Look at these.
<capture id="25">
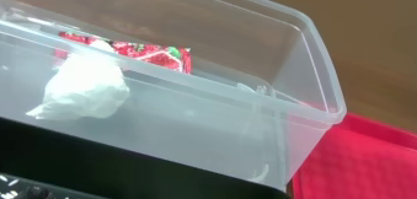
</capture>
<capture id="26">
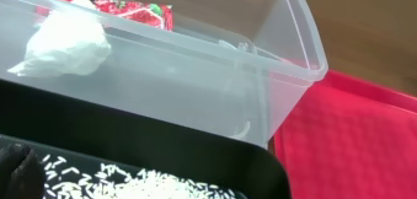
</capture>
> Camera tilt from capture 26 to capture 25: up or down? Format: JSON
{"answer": "up"}
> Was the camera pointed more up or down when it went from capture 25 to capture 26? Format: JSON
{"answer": "down"}
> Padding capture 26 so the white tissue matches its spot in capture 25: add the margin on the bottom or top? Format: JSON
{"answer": "top"}
